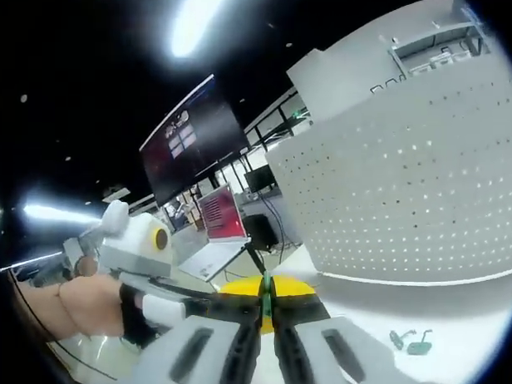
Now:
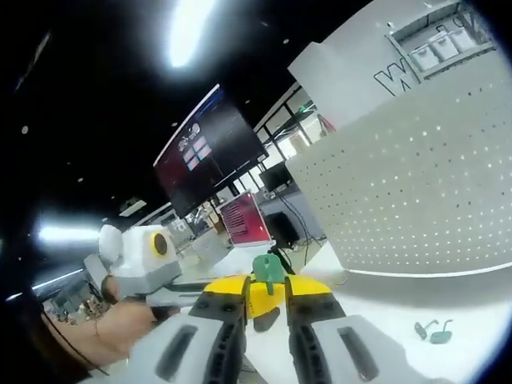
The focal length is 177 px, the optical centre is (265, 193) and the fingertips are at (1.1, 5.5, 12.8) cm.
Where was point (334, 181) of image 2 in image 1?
[312, 176]
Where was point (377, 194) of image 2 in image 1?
[356, 192]
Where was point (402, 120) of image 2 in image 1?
[390, 114]
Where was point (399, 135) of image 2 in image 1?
[385, 129]
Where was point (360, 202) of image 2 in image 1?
[337, 200]
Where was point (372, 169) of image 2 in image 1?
[354, 164]
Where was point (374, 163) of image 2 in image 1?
[357, 158]
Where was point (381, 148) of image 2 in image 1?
[365, 143]
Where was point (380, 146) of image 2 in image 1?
[363, 141]
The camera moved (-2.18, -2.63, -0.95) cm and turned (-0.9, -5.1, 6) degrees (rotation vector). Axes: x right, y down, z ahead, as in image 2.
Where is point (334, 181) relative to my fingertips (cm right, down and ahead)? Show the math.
Match in image 1: (312, 176)
Lens distortion: small
Corrected for the turn = (312, 176) rotated by (0.9, 5.1, -6) degrees = (327, 167)
Disparity in y = 167 - 181 = -14 px
Pixels from centre = 167 - 193 = -26 px
Depth = (focal length * move down - pixels from centre * move ahead) / disparity = (177 * (-2.63) - (-26) * (-0.95)) / (-14) = (-465.51 - 24.7) / (-14) = -490.21 / (-14) = 35.0 cm
Right of the camera ≈ 14.6 cm
Down from the camera ≈ -2.5 cm
From the fingertips = (right, down, depth) - fingertips = (14.6, -2.5, 35.0) - (1.1, 5.5, 12.8) = (13.5, -8.0, 22.2) cm
Is that point where the fingertips would close? no
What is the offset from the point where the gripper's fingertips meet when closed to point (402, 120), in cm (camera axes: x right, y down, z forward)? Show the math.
Match in image 1: (390, 114)
Lens distortion: too large to triangulate
Depth by eye ≈ 18.1 cm
Right of the camera ≈ 20.0 cm
Down from the camera ≈ -10.7 cm
From the fingertips = (right, down, depth) - fingertips = (20.0, -10.7, 18.1) - (1.1, 5.5, 12.8) = (18.9, -16.2, 5.3) cm
Is that point where the fingertips would close? no
